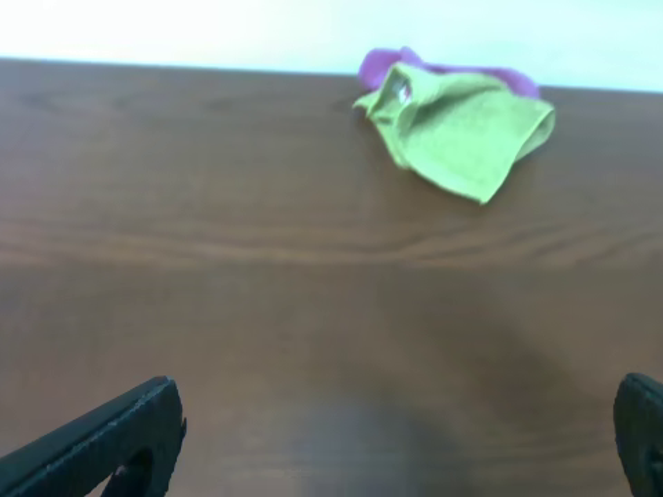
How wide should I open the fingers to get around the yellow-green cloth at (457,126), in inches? 6.3 in
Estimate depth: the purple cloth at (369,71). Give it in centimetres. 52.9 cm
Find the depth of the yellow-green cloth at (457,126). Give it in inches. 16.7 in
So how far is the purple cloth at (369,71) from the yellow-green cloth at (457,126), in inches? 6.5 in
